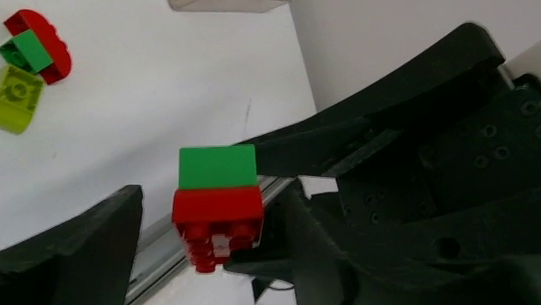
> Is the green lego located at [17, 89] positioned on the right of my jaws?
No.
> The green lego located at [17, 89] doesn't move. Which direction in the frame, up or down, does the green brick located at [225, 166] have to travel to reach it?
Up.
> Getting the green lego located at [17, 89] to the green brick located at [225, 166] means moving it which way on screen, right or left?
Right.
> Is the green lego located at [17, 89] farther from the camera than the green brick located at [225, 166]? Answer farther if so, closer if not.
Farther.
